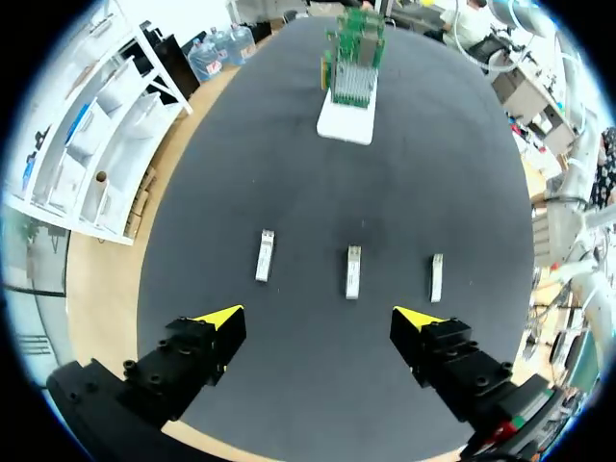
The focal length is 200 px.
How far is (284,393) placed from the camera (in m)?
0.197

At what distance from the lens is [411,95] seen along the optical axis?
11.45 inches

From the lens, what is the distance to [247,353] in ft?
0.684

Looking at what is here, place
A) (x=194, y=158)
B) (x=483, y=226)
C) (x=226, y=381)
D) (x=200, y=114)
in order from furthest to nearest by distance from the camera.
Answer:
(x=200, y=114) > (x=194, y=158) > (x=483, y=226) > (x=226, y=381)

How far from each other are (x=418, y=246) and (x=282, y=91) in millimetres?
335

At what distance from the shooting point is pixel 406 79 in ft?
0.995

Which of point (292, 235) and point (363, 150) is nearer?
point (292, 235)

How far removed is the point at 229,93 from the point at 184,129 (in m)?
1.353

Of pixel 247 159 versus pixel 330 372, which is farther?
pixel 247 159

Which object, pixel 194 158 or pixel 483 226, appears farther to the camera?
pixel 194 158

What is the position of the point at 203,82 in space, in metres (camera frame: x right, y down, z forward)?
(-1.102, -1.479, 1.299)

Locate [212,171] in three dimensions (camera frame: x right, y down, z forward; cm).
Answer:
(-15.5, -9.3, 25.9)

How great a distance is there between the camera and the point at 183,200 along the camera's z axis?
250 mm

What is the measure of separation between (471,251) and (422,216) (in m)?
0.097

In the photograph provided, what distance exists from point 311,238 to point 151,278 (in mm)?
254

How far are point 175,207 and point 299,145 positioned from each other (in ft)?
0.678

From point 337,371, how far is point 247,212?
0.226 m

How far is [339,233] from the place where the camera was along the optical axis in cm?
23.8

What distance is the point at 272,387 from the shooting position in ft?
0.651

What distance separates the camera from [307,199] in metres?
0.247

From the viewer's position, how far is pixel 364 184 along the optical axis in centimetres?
25.1

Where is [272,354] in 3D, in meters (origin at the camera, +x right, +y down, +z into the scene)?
(-0.054, 0.143, 0.209)

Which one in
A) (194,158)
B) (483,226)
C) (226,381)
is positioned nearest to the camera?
(226,381)
